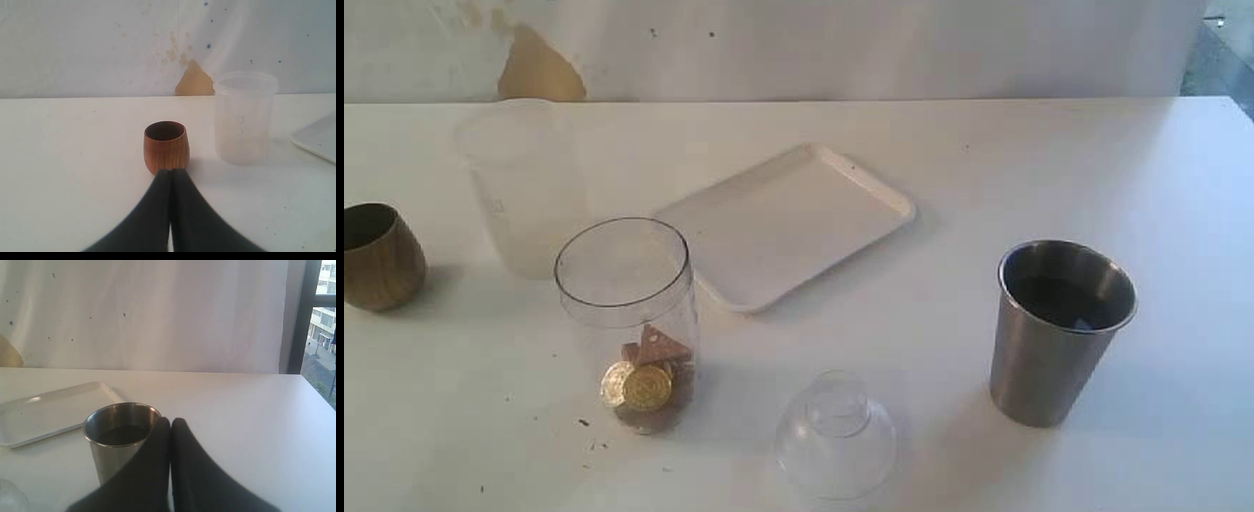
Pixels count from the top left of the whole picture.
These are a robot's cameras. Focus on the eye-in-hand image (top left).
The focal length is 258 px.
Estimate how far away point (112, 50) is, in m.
0.73
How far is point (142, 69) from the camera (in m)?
0.75
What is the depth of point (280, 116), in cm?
60.1
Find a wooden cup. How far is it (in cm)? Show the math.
Location: (165, 146)
Edge pixels: (144, 150), (188, 142)
Apparent size = sqrt((188 - 144)^2 + (150 - 142)^2) = 45 px
True size: about 6.8 cm
Distance from the camera = focal length * true size / apparent size = 258 * 6.8 / 45 = 39.0 cm
